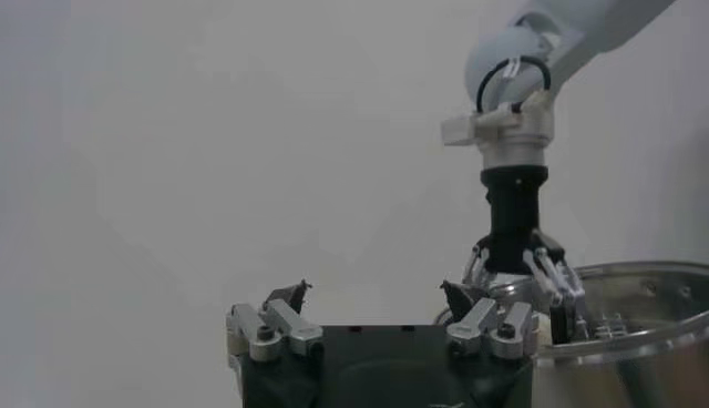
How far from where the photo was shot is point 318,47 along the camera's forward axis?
2.275 feet

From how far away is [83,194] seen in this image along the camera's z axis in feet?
2.079

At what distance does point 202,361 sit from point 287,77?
1.779 feet

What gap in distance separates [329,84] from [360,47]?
98 millimetres

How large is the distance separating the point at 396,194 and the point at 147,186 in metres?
0.451

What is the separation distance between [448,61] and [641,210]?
518 millimetres

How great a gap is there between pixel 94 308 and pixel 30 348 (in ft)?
0.397

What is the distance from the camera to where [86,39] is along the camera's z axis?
63.9cm

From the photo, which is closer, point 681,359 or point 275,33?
point 681,359

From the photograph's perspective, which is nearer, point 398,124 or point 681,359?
point 681,359

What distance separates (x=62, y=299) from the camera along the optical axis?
0.629 m

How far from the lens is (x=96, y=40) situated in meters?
0.641

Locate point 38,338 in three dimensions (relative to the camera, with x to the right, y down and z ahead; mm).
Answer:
(-550, 230, 625)

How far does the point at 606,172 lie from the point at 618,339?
0.616 m

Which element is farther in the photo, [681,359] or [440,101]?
[440,101]

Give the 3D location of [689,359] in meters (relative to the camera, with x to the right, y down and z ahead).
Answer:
(0.244, 0.113, 0.265)

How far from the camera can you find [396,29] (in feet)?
2.352

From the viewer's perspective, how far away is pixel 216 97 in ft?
2.180

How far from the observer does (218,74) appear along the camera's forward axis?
66.7 centimetres

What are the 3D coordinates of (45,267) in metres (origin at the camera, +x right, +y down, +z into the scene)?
(-0.539, 0.108, 0.626)

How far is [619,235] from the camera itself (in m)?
0.753
